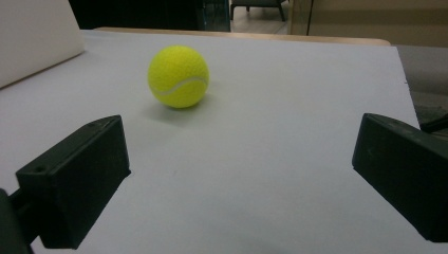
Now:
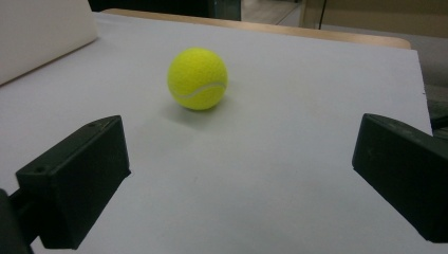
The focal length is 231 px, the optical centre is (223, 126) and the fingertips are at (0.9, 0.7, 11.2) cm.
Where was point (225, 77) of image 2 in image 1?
[206, 73]
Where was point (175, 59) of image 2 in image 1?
[155, 56]
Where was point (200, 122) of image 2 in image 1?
[182, 119]
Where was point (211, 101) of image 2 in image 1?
[193, 97]
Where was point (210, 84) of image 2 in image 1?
[190, 78]
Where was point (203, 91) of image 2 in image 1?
[183, 86]
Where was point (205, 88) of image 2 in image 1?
[185, 83]
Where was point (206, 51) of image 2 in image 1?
[185, 47]
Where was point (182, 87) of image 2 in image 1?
[161, 82]
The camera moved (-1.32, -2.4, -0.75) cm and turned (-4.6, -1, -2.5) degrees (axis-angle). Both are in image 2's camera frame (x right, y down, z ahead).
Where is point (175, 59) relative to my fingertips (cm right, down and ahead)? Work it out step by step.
Same point in image 1: (155, 56)
Lens distortion: small
Corrected for the turn = (155, 56) rotated by (4.6, 1, 2.5) degrees = (161, 33)
Parallax in y = 33 - 59 = -26 px
Pixels from centre = 33 - 126 = -93 px
Depth = (focal length · move down - pixels from centre · move ahead) / parallax = (231 · (-2.4) - (-93) · (-0.75)) / (-26) = (-554.4 - 69.75) / (-26) = -624.15 / (-26) = 24.0 cm
Right of the camera = (x - centre x) · depth / focal length = (175 - 223) · 24.0 / 231 = -5.0 cm
Down from the camera = (y - centre y) · depth / focal length = (59 - 126) · 24.0 / 231 = -7.0 cm
Offset = (right, down, depth) - fingertips = (-5.0, -7.0, 24.0) - (0.9, 0.7, 11.2) = (-5.9, -7.7, 12.8) cm
If I closed now, would that point be between the fingertips? no
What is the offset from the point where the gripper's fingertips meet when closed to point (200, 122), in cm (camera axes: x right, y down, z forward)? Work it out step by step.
Same point in image 1: (182, 119)
Lens distortion: small
Corrected for the turn = (182, 119) rotated by (4.6, 1, 2.5) degrees = (187, 99)
Parallax in y = 99 - 122 = -23 px
Pixels from centre = 99 - 126 = -27 px
Depth = (focal length · move down - pixels from centre · move ahead) / parallax = (231 · (-2.4) - (-27) · (-0.75)) / (-23) = (-554.4 - 20.25) / (-23) = -574.65 / (-23) = 25.0 cm
Right of the camera = (x - centre x) · depth / focal length = (200 - 223) · 25.0 / 231 = -2.5 cm
Down from the camera = (y - centre y) · depth / focal length = (122 - 126) · 25.0 / 231 = -0.4 cm
Offset = (right, down, depth) - fingertips = (-2.5, -0.4, 25.0) - (0.9, 0.7, 11.2) = (-3.4, -1.1, 13.8) cm
If I closed now, would that point be between the fingertips? no
